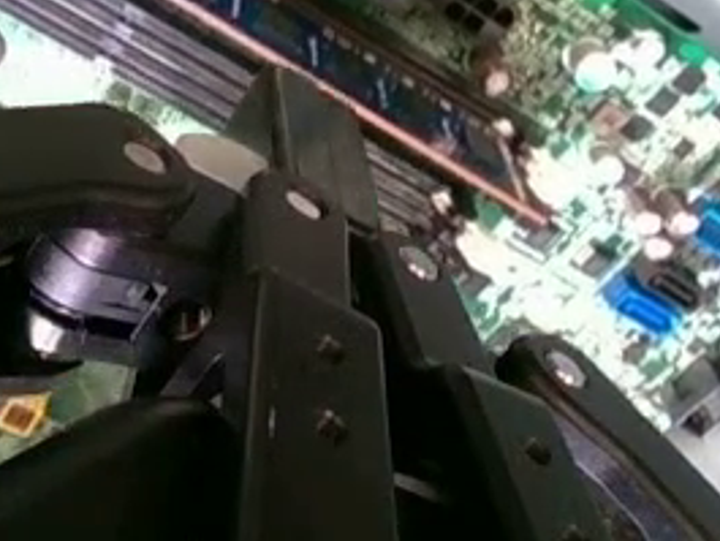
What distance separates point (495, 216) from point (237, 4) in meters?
0.077

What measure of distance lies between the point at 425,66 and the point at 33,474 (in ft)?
0.516

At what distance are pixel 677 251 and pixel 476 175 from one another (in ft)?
0.256

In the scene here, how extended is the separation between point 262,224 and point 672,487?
4.9cm

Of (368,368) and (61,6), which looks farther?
(61,6)

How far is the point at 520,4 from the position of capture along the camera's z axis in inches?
8.44

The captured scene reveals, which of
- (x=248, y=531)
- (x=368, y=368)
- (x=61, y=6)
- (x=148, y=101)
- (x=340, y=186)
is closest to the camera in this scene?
(x=248, y=531)

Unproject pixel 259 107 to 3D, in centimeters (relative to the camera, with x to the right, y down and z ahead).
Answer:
(-1.4, -2.3, 14.9)

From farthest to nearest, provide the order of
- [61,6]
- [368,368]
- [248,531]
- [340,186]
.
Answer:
[61,6] → [340,186] → [368,368] → [248,531]

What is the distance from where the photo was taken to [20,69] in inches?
8.41

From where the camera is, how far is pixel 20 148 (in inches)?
3.91

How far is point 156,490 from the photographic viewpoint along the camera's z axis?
0.079 meters

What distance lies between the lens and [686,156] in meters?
0.239

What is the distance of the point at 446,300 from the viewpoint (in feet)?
0.408

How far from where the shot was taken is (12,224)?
9.3 cm

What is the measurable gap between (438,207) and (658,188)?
0.163ft

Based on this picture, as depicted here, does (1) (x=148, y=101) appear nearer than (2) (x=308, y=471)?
No

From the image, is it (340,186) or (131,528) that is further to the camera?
(340,186)

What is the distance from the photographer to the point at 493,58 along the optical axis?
8.43 inches

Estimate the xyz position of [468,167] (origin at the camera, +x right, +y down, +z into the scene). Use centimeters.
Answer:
(1.9, -1.9, 19.6)

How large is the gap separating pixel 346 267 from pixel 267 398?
3.5 centimetres

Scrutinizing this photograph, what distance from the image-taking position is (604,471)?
113 mm

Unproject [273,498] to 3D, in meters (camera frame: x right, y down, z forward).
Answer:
(-0.006, 0.015, 0.073)
